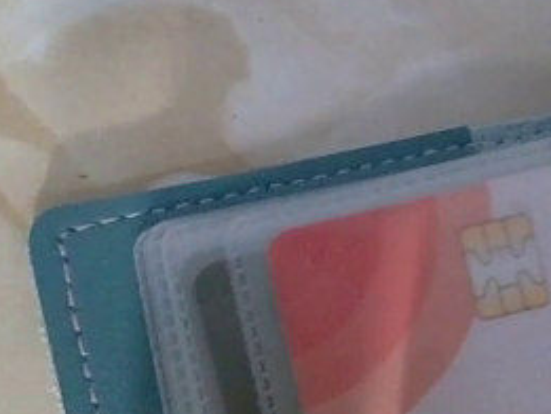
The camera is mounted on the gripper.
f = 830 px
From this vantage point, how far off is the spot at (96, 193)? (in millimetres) 106 mm
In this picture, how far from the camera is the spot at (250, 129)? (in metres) 0.114 m
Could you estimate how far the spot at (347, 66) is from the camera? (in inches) 4.7 in
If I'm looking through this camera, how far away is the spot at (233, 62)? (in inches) 4.5 in
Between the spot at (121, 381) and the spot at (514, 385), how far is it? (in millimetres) 47 mm
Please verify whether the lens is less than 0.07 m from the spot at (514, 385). nope
